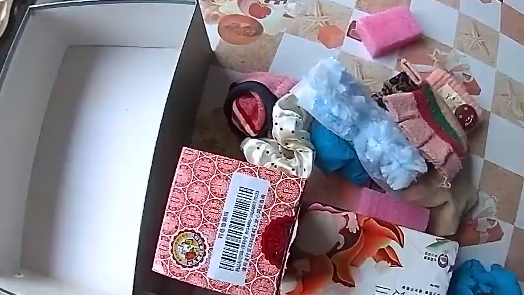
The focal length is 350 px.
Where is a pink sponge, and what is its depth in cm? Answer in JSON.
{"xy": [390, 29], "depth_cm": 35.3}
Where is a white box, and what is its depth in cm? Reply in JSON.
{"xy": [96, 99], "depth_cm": 32.8}
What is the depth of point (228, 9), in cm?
35.5
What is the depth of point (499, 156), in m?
0.38
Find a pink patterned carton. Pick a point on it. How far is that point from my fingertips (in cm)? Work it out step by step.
Where the fingertips would meet: at (313, 287), depth ≈ 13.1 cm
Pink patterned carton: at (229, 225), depth ≈ 19.3 cm
Forward = object depth - fingertip depth = 19.3 - 13.1 = 6.2 cm
Right of the fingertips ≈ -4.7 cm
Down from the fingertips ≈ -1.8 cm
Straight-line distance = √(forward² + right² + down²) = √(6.2² + (-4.7)² + (-1.8)²) = 8.0 cm
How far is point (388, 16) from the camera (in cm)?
35.4
